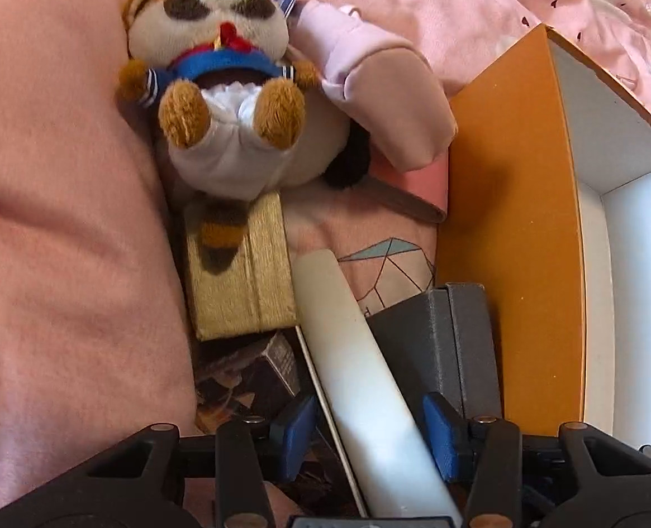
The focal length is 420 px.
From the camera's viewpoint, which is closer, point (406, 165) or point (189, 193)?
point (189, 193)

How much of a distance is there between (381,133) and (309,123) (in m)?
0.04

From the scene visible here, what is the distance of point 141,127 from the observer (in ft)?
0.48

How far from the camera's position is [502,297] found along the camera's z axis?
0.20m

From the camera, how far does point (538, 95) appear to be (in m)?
0.20

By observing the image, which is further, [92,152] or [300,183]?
[300,183]

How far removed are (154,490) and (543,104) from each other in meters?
0.24

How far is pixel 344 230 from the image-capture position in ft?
0.79

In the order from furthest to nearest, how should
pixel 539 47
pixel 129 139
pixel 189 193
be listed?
pixel 539 47, pixel 189 193, pixel 129 139

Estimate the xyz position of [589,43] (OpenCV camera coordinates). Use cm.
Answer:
(35.0, -31.9, 43.5)

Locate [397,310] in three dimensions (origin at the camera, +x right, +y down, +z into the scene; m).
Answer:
(0.035, 0.022, 0.203)

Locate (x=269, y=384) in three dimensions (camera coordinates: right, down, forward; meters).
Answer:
(-0.023, 0.048, 0.162)

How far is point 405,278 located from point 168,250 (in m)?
0.15

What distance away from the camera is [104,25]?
12.6 centimetres

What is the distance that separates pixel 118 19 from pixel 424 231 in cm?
21.8

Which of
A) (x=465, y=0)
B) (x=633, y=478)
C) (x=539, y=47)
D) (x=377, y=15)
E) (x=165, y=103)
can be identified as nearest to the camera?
(x=633, y=478)

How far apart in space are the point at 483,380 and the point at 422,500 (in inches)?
3.03

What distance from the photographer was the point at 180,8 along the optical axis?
13.1 centimetres

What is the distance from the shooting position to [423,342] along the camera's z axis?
0.18 metres

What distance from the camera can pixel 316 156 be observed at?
21.0 centimetres

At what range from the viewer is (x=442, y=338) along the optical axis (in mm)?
175

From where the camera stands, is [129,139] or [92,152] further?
[129,139]

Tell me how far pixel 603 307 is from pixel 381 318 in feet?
0.84
